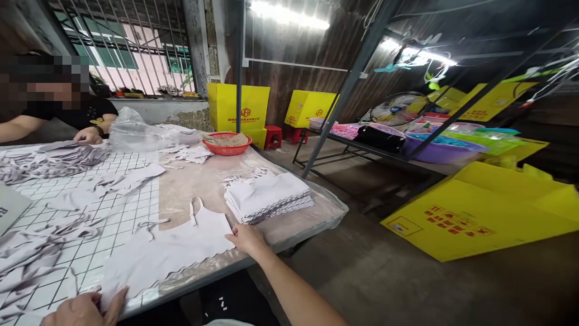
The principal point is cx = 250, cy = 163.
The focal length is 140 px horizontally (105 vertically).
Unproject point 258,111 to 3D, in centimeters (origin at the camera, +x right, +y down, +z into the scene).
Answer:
(10.4, -89.4, 185.4)

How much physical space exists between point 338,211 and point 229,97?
1741mm

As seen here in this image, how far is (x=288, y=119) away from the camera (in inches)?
97.81

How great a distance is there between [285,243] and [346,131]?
1697 millimetres

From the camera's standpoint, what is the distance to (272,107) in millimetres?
2339

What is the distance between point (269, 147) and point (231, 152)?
63.25 inches

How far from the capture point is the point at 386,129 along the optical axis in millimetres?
1431

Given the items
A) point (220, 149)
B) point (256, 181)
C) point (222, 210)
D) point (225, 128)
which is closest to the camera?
point (222, 210)

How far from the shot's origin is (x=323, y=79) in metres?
2.410

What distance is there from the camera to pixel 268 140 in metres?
2.375

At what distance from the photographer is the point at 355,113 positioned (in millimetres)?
3566

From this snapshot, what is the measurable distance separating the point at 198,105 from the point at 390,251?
106.45 inches

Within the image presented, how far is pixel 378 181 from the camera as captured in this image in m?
1.806

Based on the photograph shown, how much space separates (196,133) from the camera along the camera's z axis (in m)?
1.069

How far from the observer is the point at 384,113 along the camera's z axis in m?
1.882

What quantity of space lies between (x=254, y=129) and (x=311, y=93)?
116.7 cm

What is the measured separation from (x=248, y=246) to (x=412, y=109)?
2.530 m

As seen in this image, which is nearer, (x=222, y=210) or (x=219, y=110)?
(x=222, y=210)

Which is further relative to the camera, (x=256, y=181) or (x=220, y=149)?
(x=220, y=149)

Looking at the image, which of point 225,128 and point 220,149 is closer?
point 220,149

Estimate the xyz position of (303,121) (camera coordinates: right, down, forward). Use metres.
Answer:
(0.862, -0.910, 2.345)

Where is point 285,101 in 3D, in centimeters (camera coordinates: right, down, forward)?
(58.4, -136.0, 236.9)

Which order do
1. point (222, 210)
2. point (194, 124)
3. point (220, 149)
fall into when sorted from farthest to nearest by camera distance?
point (194, 124)
point (220, 149)
point (222, 210)
